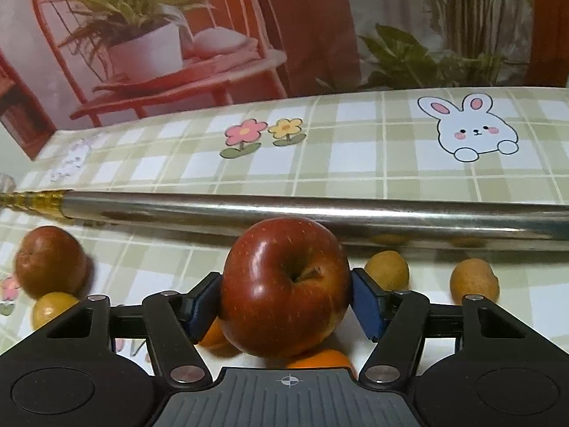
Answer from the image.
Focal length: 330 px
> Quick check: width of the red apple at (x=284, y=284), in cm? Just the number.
4.9
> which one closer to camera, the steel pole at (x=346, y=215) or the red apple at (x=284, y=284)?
red apple
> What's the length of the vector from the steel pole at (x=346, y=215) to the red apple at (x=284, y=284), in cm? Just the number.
8.4
